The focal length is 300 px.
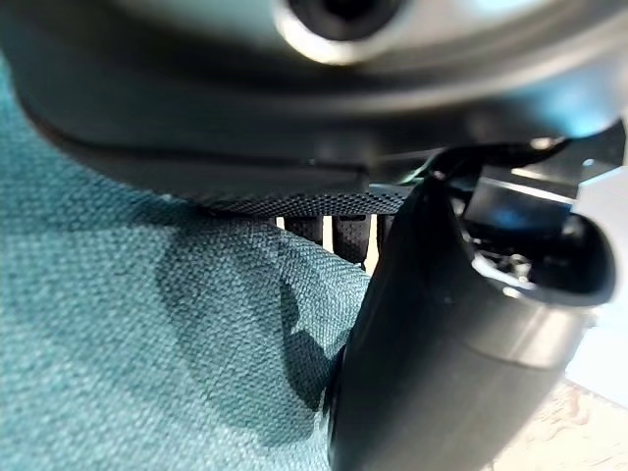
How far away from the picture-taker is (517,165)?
0.194 ft

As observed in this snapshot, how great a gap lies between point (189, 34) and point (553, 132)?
0.200 feet

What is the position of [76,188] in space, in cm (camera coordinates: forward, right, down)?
(7.4, -6.2, -1.4)

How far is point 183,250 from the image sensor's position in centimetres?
8.5

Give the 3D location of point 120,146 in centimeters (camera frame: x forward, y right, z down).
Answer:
(5.8, -4.0, -1.9)

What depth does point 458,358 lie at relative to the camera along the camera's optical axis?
0.065m

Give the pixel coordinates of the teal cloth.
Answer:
(118, 344)

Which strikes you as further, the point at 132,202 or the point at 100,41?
the point at 132,202

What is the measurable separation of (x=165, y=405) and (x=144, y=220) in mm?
48

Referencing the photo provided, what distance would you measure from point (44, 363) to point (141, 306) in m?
0.021

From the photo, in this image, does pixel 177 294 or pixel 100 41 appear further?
pixel 177 294

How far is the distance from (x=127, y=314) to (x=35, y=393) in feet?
0.071

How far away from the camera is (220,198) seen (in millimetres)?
82

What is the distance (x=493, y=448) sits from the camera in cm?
7.4

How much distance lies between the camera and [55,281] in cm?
6.6

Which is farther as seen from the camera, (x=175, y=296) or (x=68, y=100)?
(x=175, y=296)

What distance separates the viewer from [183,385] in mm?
79

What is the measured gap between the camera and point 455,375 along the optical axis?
67 mm
